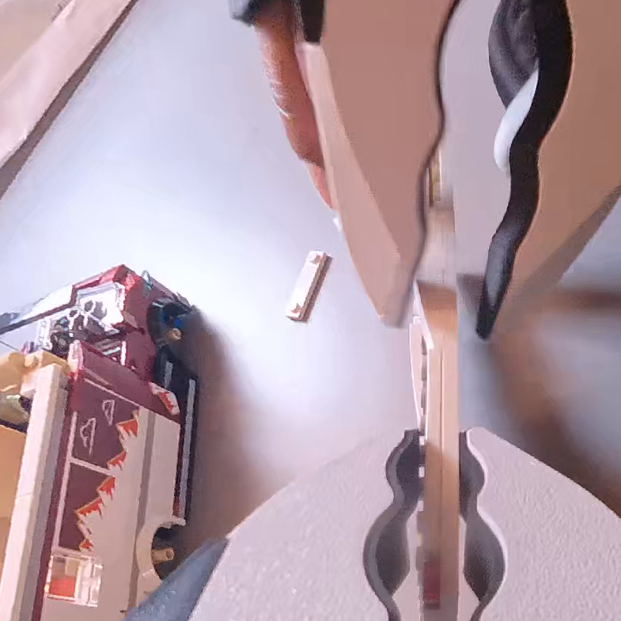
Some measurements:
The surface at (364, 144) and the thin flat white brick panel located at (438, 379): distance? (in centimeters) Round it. 5 cm
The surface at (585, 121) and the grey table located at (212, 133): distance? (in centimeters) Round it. 29 cm
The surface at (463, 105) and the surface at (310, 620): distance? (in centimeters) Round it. 26 cm
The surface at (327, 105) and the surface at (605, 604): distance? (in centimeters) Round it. 10 cm
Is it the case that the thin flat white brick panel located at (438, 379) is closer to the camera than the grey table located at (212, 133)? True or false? True
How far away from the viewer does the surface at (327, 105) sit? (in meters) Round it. Approximately 0.14 m.
